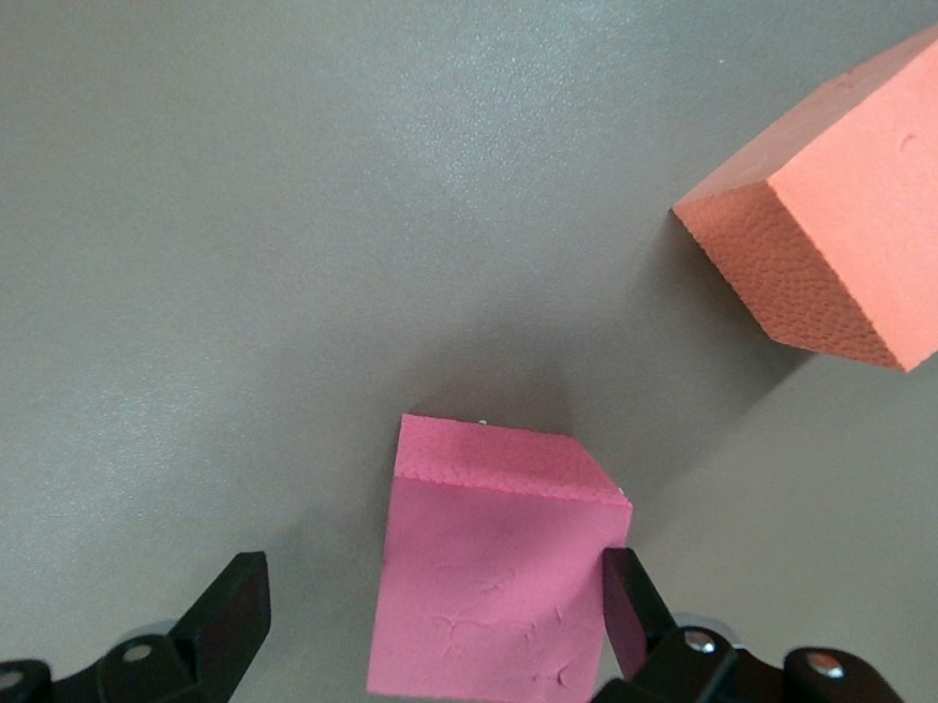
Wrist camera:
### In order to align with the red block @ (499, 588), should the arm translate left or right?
Right

